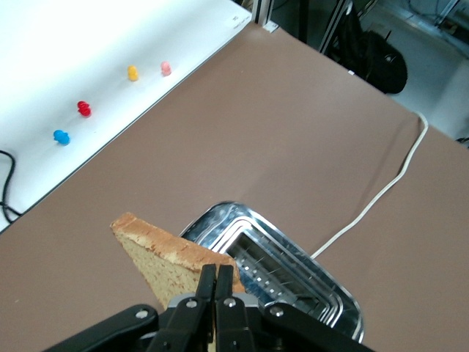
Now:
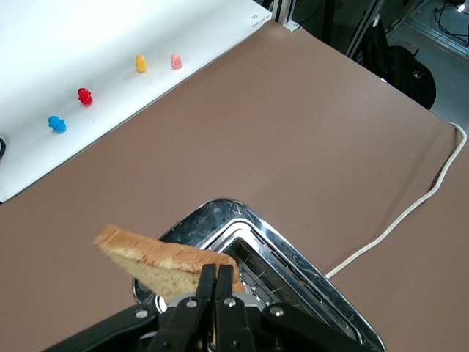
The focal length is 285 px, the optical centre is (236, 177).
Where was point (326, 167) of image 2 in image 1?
[309, 160]
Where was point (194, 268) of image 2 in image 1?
moved
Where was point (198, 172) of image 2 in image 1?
[196, 173]
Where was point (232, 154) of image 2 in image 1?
[225, 154]
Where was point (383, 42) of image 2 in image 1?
[357, 28]
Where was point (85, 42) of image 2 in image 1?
[75, 54]
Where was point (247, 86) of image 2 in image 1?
[233, 89]
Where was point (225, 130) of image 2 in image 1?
[217, 132]
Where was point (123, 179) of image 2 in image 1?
[129, 184]
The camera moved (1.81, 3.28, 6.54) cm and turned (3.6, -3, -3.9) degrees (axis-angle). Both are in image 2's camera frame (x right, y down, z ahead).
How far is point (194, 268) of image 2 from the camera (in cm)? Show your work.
In image 1: it moved, so can't triangulate
Depth by eye ≈ 16.4 cm
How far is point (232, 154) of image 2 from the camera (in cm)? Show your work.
In image 1: (225, 154)
Lens distortion: small
With the camera's turn undone = (225, 154) rotated by (-3.6, 3, 3.9) degrees = (241, 172)
Disparity in y = 172 − 154 = 18 px
Pixels from centre = 172 − 177 = -5 px
Depth = (focal length × move down − pixels from centre × move ahead) / disparity = (285 × 3.28 − (-5) × 6.54) / 18 = (934.8 − (-32.7)) / 18 = 967.5 / 18 = 53.8 cm
